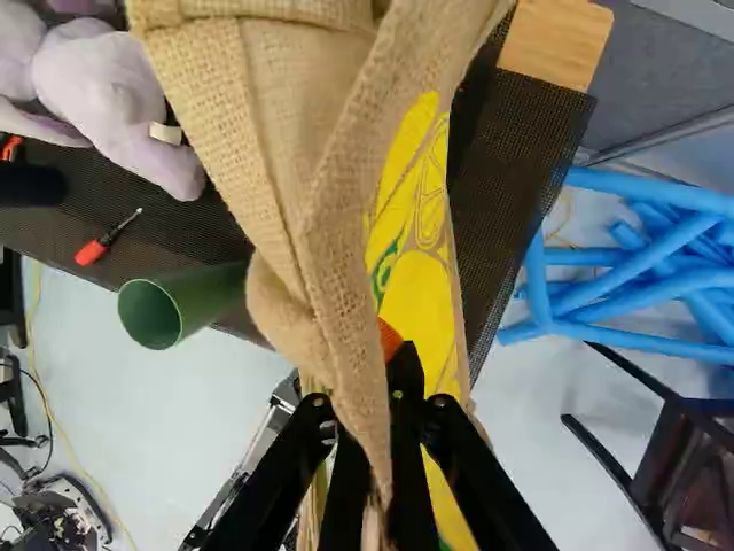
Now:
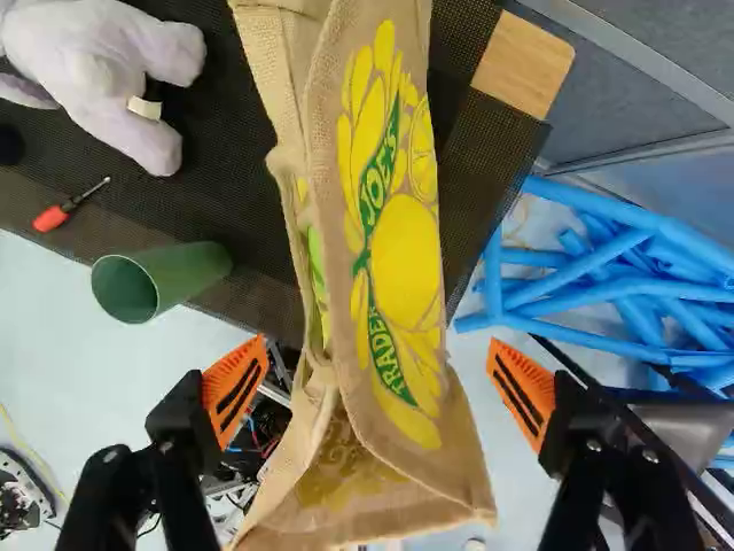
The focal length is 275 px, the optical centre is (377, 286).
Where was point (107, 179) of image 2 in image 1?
[139, 210]
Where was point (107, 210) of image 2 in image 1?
[140, 240]
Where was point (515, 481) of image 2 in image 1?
[582, 512]
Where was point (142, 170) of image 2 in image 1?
[170, 197]
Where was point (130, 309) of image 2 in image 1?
[154, 334]
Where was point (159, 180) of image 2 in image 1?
[186, 206]
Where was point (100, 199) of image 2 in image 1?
[133, 230]
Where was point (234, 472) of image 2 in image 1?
hidden
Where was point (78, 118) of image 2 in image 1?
[106, 151]
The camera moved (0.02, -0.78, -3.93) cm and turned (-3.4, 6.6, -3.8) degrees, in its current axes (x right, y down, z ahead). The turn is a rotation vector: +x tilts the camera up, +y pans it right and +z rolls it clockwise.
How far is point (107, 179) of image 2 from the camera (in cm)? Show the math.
In image 1: (139, 210)
Lens distortion: too large to triangulate
Depth by eye ≈ 44.5 cm
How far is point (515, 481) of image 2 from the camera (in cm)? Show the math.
In image 1: (582, 512)
Lens distortion: small
Without the rotation = (582, 512) rotated by (3.4, -6.6, 3.8) degrees = (516, 482)
Disparity in x = 516 − 515 = 1 px, too small to triangulate
Depth by eye ≈ 138.5 cm
